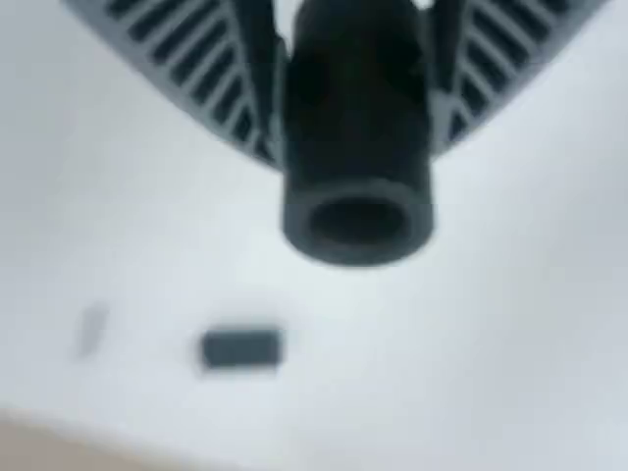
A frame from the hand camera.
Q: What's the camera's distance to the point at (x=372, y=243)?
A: 12.1 centimeters.
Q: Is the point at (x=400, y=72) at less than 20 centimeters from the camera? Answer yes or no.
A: Yes.
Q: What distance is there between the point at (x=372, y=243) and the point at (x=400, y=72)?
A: 4.5 centimeters.
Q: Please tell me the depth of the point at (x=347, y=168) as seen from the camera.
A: 10.0 centimeters.
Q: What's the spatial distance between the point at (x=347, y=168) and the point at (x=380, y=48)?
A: 3.5 centimeters.
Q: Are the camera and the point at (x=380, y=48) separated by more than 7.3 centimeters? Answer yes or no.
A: Yes.
